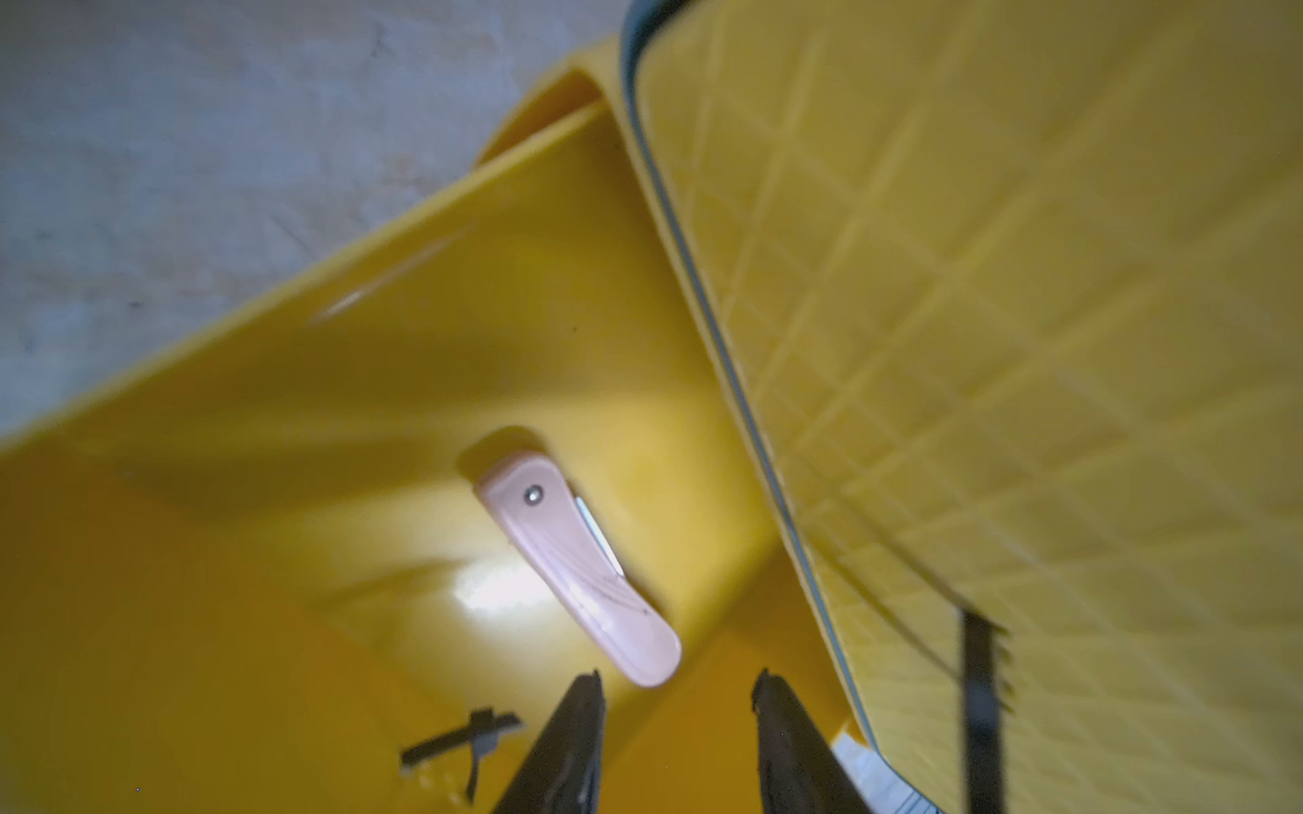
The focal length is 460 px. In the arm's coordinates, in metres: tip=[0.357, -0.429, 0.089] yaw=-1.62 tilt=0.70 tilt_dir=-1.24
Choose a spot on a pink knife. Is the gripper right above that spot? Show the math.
Pink knife: at (577, 570)
Spot straight below the gripper: (558, 577)
Offset right in the image ≈ 0.006 m
Offset up in the image ≈ 0.000 m
Image right, in the arm's axes = (cos(yaw), sin(yaw)) = (cos(-1.62), sin(-1.62)) = (-0.049, -0.999)
Image up, in the arm's axes = (-sin(yaw), cos(yaw)) = (0.999, -0.049)
Move = offset right × image right + offset up × image up = 0.006 × (-0.049, -0.999) + 0.000 × (0.999, -0.049) = (0.000, -0.006) m
New position = tip + move = (0.357, -0.429) + (0.000, -0.006) = (0.357, -0.435) m
Length of the move = √(0.000² + (-0.006)²) = 0.006 m
Lined up (within 0.02 m)? 0.006 < 0.02, so yes
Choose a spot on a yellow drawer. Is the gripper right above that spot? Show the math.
Yellow drawer: at (282, 394)
Spot straight below the gripper: (558, 577)
Offset right in the image ≈ -0.056 m
Offset up in the image ≈ 0.055 m
Image right, in the arm's axes = (cos(yaw), sin(yaw)) = (cos(-1.62), sin(-1.62)) = (-0.049, -0.999)
Image up, in the arm's axes = (-sin(yaw), cos(yaw)) = (0.999, -0.049)
Move = offset right × image right + offset up × image up = -0.056 × (-0.049, -0.999) + 0.055 × (0.999, -0.049) = (0.058, 0.053) m
New position = tip + move = (0.357, -0.429) + (0.058, 0.053) = (0.415, -0.376) m
Length of the move = √(0.058² + 0.053²) = 0.079 m
Lined up (within 0.02 m)? 0.079 ≥ 0.02, so no
